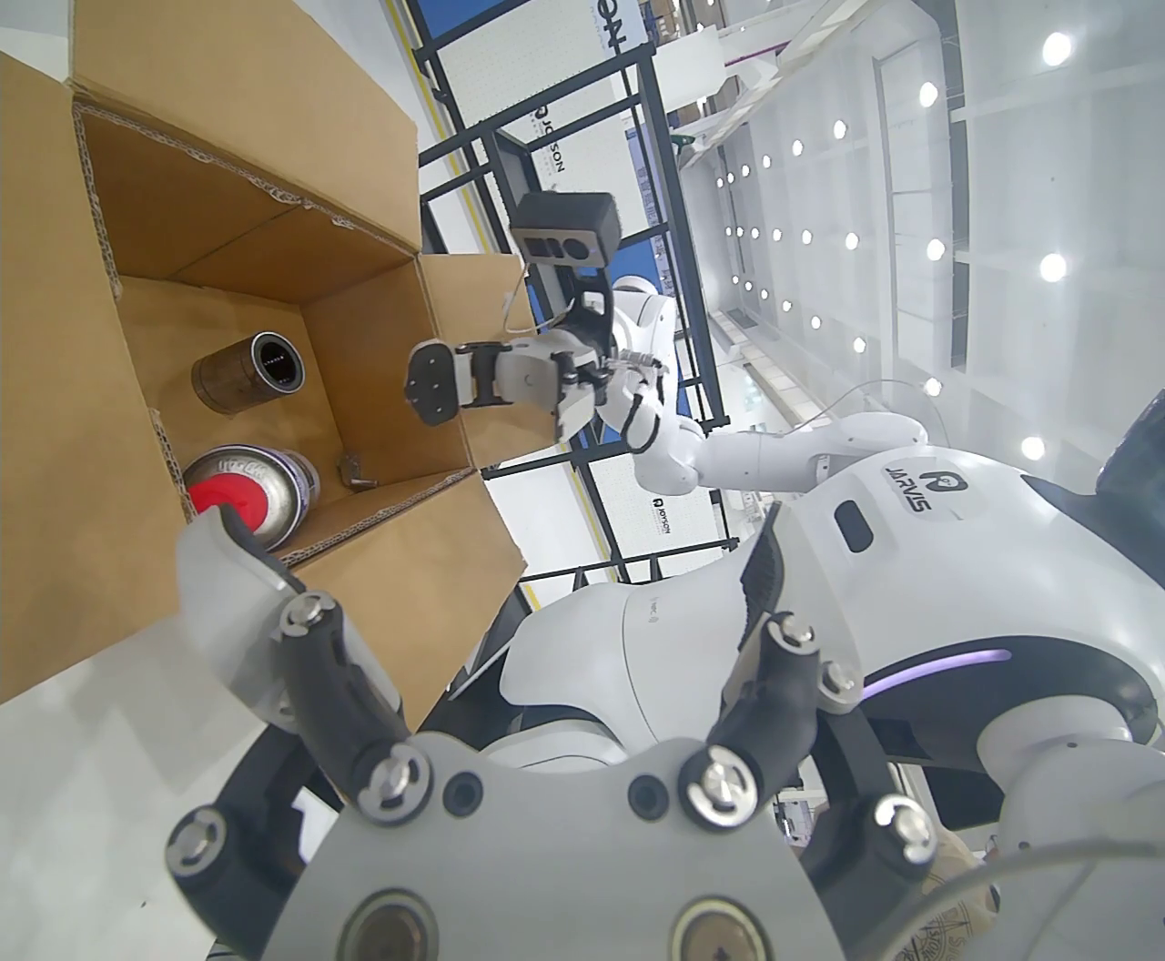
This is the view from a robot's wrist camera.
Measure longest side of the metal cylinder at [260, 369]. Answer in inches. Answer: approx. 3.3 in
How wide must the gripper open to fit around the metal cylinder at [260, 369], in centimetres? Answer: approx. 4.8 cm
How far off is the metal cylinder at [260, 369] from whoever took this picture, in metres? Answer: approx. 0.328 m
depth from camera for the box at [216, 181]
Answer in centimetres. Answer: approx. 24.8 cm
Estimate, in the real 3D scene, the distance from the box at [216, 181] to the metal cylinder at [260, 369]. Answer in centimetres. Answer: approx. 12.6 cm
